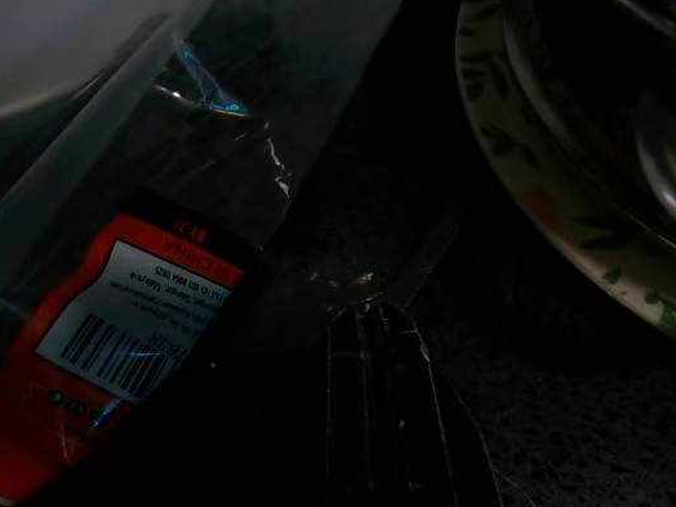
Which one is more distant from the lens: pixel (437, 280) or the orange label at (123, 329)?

Pixel (437, 280)

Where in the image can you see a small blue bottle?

Not in the image

